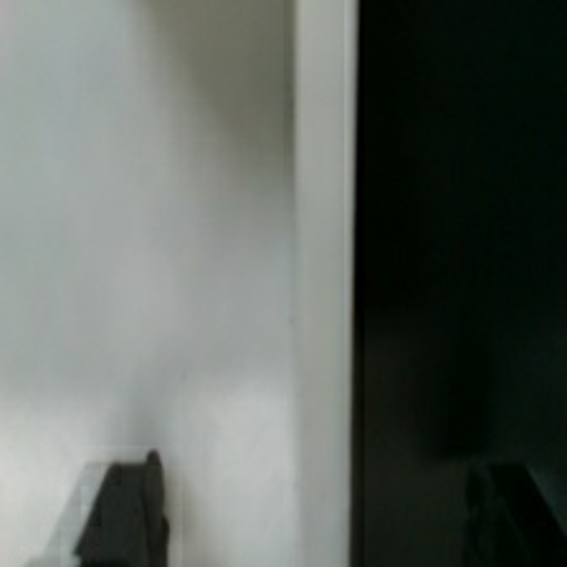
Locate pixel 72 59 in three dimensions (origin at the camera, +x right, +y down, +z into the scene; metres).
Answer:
(-0.040, -0.023, 0.074)

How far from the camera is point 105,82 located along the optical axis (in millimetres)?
75

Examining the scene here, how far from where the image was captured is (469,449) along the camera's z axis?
0.093 metres

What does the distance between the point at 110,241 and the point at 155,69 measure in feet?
0.071

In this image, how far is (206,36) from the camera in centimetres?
7.5

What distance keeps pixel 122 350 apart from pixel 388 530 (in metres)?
0.065

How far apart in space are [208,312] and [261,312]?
11 mm

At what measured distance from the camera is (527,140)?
0.081 metres

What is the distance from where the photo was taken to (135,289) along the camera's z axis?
0.082 m

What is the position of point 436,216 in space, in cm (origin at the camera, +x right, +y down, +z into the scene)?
(3.1, -0.7, 8.3)

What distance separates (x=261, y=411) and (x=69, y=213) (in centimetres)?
4.5

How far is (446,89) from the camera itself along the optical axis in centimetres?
7.9

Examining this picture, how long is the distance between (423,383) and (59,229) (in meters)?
0.079

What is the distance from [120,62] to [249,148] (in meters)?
0.025

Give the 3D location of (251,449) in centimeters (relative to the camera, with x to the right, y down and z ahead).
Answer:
(-0.8, 2.2, 9.0)

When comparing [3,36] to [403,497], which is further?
[403,497]

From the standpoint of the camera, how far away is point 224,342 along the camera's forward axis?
3.36 inches

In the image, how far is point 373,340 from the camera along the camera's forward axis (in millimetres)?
87

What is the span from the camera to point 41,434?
0.284ft
